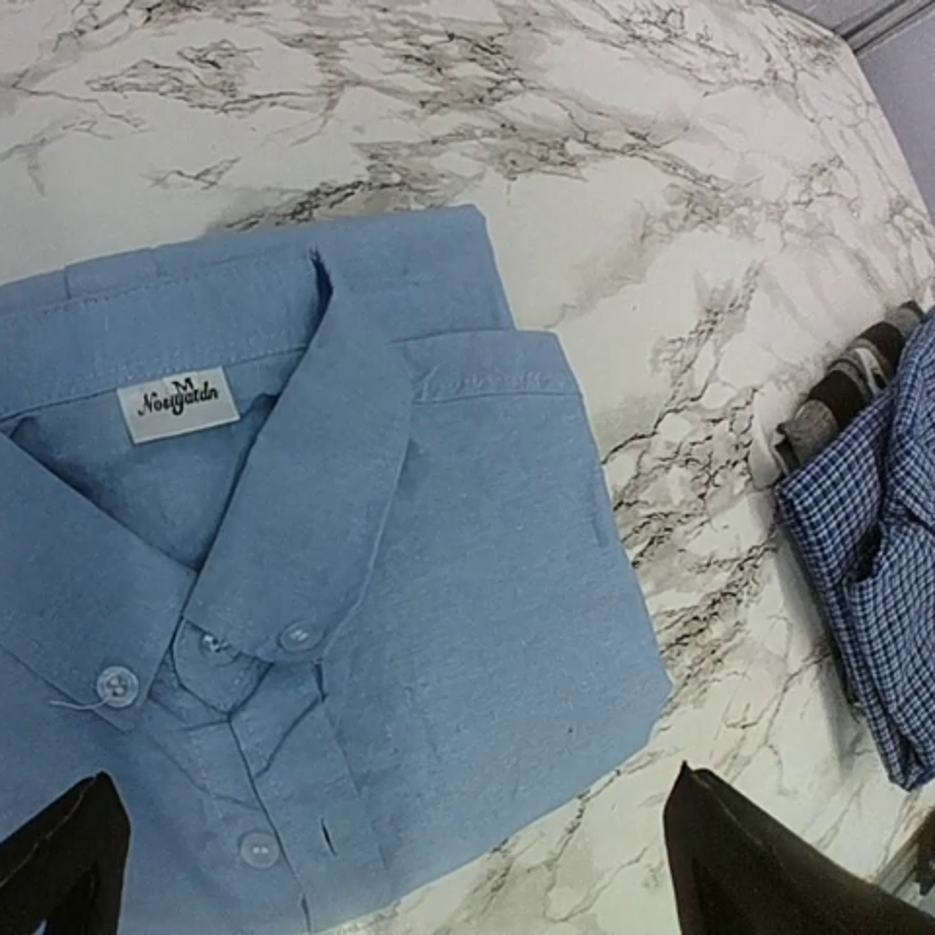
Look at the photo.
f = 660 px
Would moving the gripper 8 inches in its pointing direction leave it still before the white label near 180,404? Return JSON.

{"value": false}

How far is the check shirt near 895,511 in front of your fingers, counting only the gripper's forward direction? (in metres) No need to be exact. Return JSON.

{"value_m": 0.17}

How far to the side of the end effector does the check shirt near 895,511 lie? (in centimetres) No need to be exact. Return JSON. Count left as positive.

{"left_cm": -25}

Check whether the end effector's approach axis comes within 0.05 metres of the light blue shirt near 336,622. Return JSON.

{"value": true}

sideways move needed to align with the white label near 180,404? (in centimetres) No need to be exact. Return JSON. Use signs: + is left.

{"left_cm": 6}

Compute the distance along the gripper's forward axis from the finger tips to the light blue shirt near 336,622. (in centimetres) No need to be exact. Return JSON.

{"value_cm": 8}

